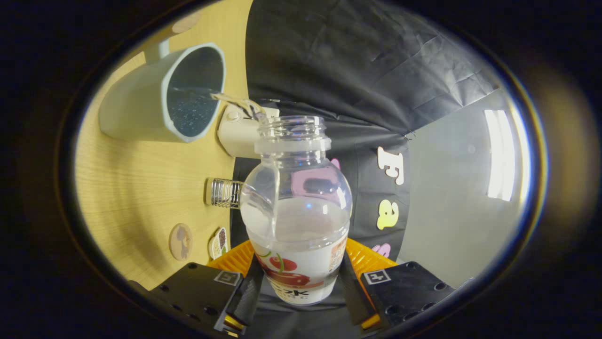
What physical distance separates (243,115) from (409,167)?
1.477 metres

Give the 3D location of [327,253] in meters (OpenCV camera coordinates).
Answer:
(0.013, 0.050, 0.076)

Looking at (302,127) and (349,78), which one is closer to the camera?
(302,127)

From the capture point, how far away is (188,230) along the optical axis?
0.691ft

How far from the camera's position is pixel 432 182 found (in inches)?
46.28

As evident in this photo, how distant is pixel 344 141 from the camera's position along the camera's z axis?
984mm

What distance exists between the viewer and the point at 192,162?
0.789ft

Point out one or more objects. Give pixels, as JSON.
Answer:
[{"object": "cup", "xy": [165, 94]}, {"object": "wooden table", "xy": [132, 188]}]

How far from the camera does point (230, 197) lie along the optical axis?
0.338 metres

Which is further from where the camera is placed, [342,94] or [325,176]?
[342,94]

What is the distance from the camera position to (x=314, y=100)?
875 millimetres

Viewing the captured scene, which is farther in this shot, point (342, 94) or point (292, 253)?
point (342, 94)

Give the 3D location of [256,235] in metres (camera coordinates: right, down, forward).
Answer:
(-0.027, 0.039, 0.078)

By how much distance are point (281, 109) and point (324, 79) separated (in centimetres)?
34.9

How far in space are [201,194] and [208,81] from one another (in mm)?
287

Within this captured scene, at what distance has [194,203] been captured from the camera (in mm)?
251

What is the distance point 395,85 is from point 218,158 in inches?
39.92

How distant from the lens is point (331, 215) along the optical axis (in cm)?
7.5
